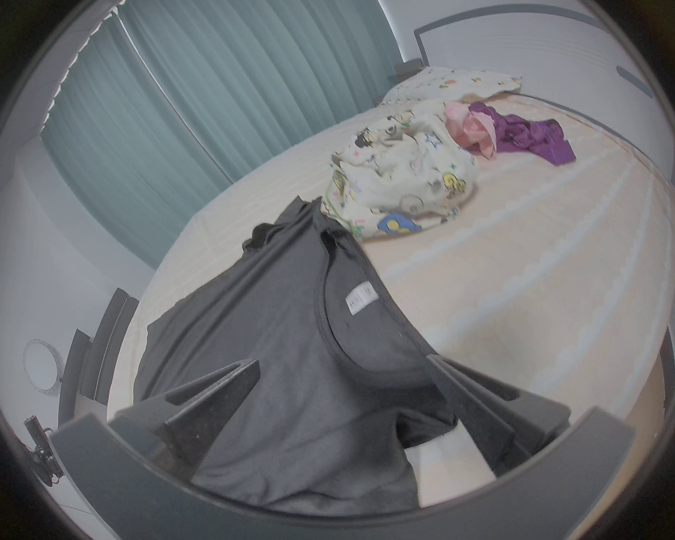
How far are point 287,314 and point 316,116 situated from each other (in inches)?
61.56

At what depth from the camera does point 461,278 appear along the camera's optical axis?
149 millimetres

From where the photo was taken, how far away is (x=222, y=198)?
3.029 feet

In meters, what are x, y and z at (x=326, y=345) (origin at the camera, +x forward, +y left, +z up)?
(0.163, 0.010, -0.070)

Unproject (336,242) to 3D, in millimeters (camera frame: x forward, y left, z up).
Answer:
(218, 1, 34)

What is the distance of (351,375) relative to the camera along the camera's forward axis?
13.4 centimetres

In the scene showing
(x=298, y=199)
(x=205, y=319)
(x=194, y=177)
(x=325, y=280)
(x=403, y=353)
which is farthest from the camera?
(x=194, y=177)

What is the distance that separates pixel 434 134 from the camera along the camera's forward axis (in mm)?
162

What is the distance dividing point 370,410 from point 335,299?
10.9cm

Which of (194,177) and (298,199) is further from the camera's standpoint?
(194,177)

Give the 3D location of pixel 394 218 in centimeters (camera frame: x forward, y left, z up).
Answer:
(18.6, -6.1, 5.6)

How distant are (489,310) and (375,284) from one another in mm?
107

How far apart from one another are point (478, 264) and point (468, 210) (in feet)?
0.269

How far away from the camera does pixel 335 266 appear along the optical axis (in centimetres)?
21.5

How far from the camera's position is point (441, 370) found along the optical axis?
7.2 centimetres

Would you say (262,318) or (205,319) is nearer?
(262,318)

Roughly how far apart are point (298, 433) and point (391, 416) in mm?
74

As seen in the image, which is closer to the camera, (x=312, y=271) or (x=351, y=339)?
(x=351, y=339)

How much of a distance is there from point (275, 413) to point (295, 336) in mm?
77

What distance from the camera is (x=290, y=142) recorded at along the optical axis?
125.0cm

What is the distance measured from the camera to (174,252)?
0.736 metres

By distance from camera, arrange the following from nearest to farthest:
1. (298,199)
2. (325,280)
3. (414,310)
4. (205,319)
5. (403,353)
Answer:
(403,353) < (414,310) < (325,280) < (205,319) < (298,199)

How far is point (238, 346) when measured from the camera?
0.654 feet
